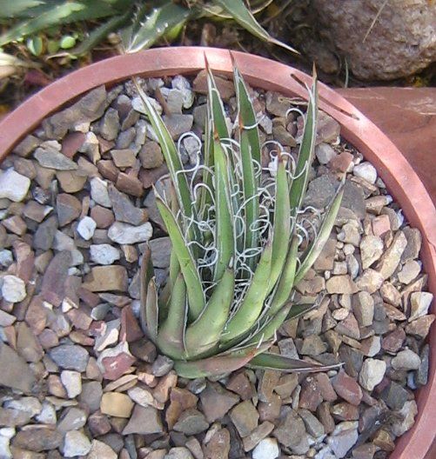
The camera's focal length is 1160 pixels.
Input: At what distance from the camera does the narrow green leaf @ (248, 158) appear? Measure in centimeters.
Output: 50.0 cm
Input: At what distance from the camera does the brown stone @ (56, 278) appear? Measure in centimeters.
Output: 53.2 cm
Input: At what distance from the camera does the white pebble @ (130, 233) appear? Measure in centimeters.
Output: 54.9 cm
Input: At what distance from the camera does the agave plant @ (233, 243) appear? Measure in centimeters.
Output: 47.6 cm
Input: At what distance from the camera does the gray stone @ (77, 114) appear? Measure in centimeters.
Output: 55.2 cm
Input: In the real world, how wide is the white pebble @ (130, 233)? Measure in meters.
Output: 0.009 m
